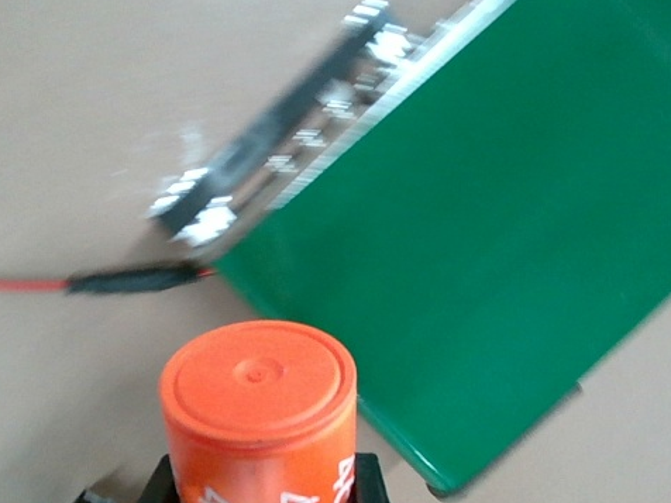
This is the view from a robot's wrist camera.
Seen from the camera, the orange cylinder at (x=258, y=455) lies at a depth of 11 centimetres.
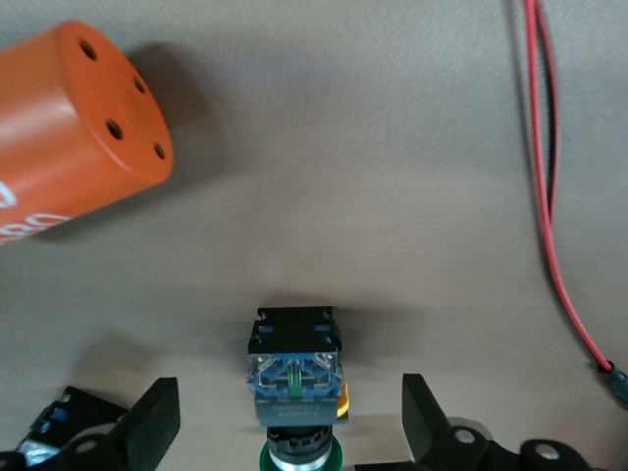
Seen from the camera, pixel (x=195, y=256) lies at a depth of 15 centimetres.
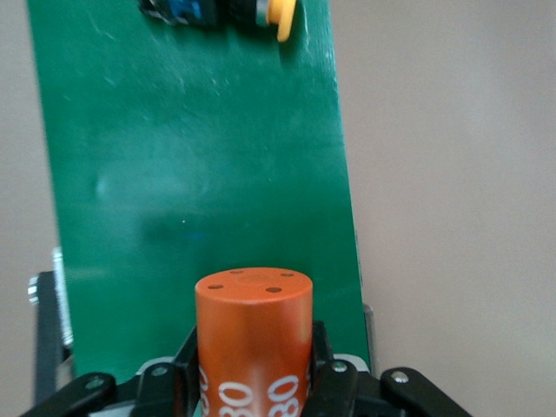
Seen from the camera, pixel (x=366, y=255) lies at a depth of 27 centimetres.
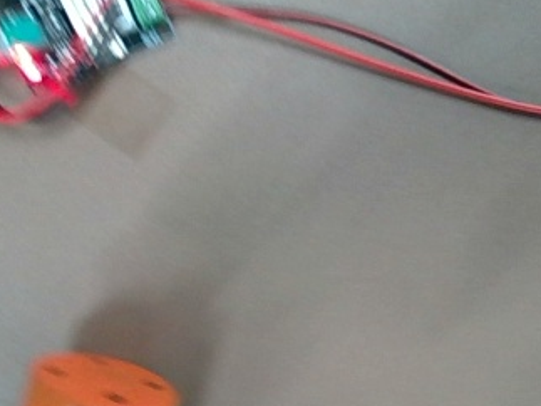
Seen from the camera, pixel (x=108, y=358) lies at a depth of 21 centimetres.
